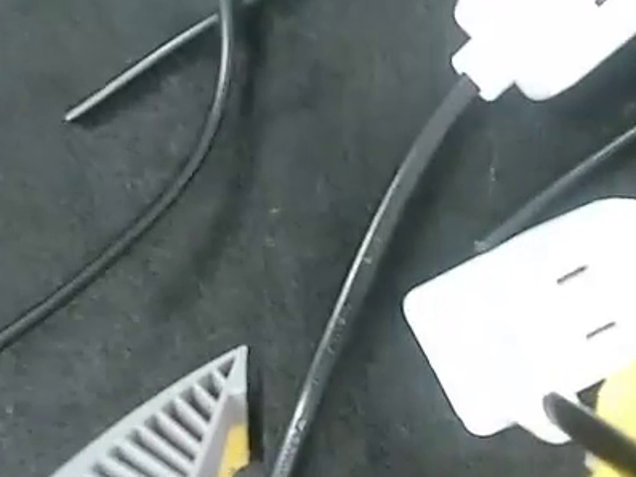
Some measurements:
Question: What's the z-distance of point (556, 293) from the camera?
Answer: 13.8 cm

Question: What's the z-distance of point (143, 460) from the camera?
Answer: 9.7 cm

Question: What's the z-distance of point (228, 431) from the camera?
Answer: 10.9 cm

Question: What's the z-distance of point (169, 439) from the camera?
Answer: 10.2 cm

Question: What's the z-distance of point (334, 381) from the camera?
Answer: 15.9 cm

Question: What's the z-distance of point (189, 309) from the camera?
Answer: 15.9 cm

